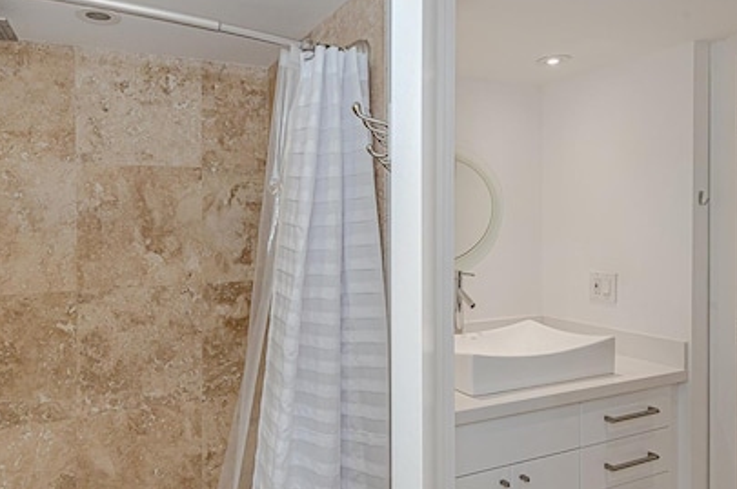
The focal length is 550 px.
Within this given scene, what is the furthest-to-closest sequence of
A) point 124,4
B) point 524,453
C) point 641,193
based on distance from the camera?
1. point 641,193
2. point 524,453
3. point 124,4

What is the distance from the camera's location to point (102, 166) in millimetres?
1780

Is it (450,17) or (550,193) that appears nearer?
(450,17)

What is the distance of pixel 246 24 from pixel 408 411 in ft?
5.24

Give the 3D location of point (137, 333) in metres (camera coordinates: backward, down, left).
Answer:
(-1.85, 0.31, 0.82)

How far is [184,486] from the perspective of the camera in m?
1.95

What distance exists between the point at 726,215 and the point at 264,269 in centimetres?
167

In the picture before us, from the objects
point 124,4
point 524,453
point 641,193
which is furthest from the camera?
point 641,193

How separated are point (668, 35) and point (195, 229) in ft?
5.87

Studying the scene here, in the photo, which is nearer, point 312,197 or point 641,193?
point 312,197

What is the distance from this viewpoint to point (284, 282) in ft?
4.34

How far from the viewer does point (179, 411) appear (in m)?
1.93

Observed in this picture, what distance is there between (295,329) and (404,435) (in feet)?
3.00

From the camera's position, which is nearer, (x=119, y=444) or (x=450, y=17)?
(x=450, y=17)

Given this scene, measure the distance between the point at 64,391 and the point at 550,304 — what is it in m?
2.07

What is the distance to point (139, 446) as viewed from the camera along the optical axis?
1.86 m

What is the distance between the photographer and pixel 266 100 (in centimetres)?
208

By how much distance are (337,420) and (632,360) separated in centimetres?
150

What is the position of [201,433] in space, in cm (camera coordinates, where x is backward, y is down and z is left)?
(-198, 70, 62)

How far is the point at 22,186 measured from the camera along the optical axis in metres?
1.66

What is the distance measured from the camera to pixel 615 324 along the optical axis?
7.90ft

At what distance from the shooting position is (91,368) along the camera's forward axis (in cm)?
177

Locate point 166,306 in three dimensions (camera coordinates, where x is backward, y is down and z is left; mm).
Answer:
(-1902, 223, 731)
